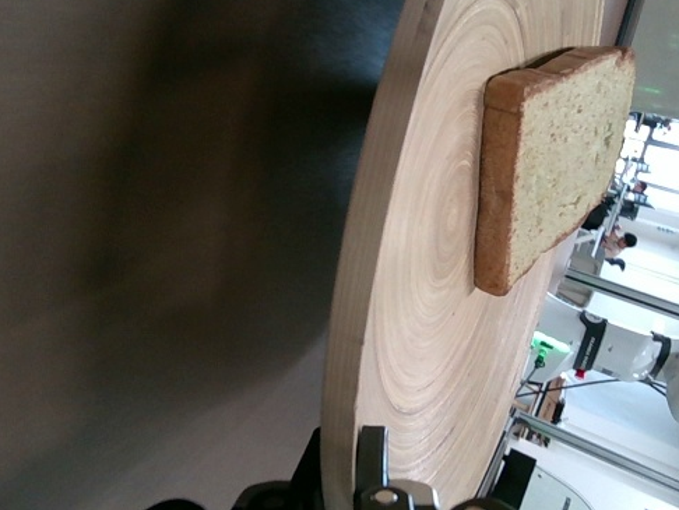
farther from camera (the spot at pixel (101, 148) vs the spot at pixel (254, 46)) ... the spot at pixel (254, 46)
which nearer the spot at pixel (3, 150) vs the spot at pixel (368, 440) ... the spot at pixel (3, 150)
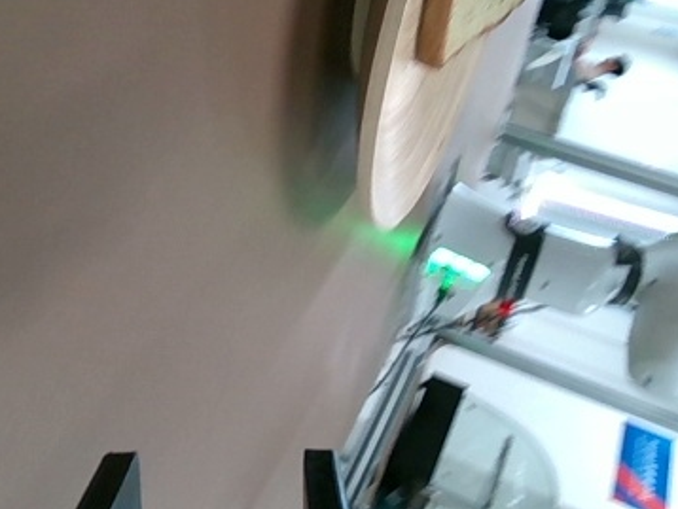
farther from camera (the spot at pixel (353, 386) vs the spot at pixel (256, 229)) ... the spot at pixel (353, 386)
which nearer the spot at pixel (48, 417) vs the spot at pixel (300, 326) ... the spot at pixel (48, 417)
